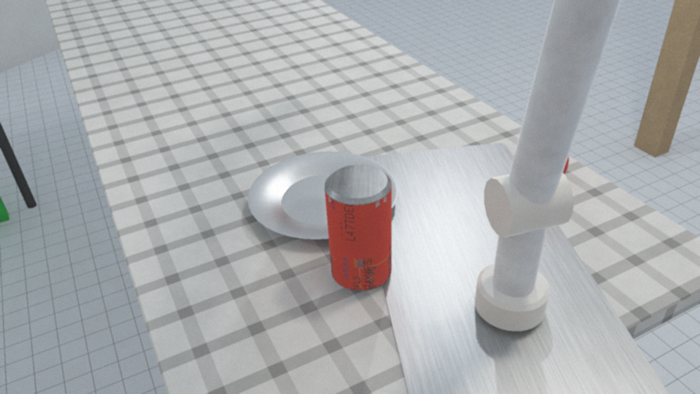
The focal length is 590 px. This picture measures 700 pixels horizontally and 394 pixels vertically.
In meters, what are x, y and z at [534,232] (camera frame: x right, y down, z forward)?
(0.161, 0.031, 0.514)

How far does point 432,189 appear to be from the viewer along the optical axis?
767 millimetres

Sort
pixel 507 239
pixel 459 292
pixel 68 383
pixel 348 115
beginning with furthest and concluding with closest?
pixel 68 383
pixel 348 115
pixel 459 292
pixel 507 239

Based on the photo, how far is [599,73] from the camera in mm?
2450

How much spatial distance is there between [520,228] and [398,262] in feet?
0.618

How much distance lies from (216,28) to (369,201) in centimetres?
88.6

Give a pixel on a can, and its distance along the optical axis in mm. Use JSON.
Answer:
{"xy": [359, 226], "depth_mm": 567}

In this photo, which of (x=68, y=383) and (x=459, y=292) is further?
(x=68, y=383)

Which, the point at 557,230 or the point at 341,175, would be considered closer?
the point at 341,175

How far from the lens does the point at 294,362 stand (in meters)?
0.556

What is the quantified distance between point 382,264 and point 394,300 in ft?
0.131

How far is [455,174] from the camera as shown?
2.601 ft

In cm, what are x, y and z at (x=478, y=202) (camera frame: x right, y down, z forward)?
(16.1, 0.7, 74.0)

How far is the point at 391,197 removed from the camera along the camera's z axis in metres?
0.577

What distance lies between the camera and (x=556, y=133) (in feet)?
1.443

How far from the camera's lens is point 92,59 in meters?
1.179

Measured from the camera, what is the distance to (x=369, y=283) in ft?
2.011

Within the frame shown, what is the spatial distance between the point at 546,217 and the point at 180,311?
1.233 feet
